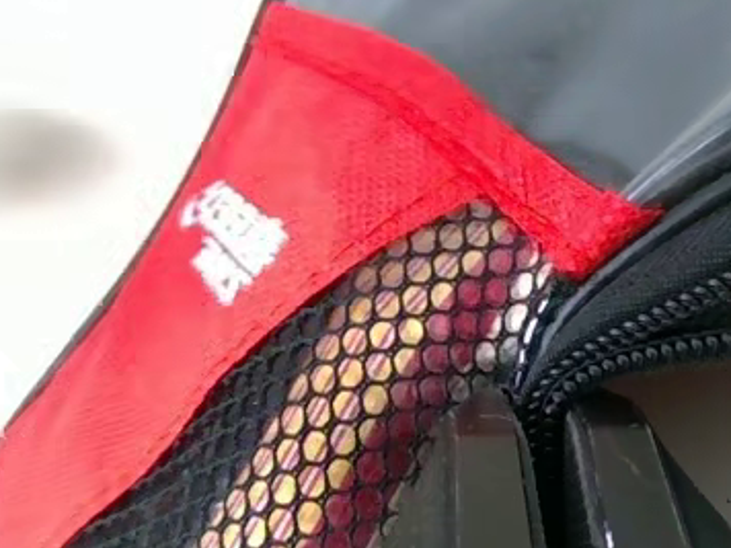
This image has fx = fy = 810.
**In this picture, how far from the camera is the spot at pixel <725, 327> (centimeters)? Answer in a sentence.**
Measured from the camera, the spot at pixel <725, 327> is 8.0 centimeters away.

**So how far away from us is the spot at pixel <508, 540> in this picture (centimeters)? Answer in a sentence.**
The distance between the lens and the spot at pixel <508, 540> is 6.4 centimeters.

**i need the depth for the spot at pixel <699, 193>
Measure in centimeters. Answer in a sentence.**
The camera sees the spot at pixel <699, 193> at a depth of 8.1 centimeters.

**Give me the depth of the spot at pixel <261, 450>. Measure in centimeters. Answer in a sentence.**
The range from the camera to the spot at pixel <261, 450> is 11.2 centimeters.

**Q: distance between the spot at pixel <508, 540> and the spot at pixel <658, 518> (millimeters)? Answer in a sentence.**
Measured in 3D, the distance from the spot at pixel <508, 540> to the spot at pixel <658, 518> is 13 millimeters.

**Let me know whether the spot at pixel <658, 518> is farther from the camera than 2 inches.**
yes

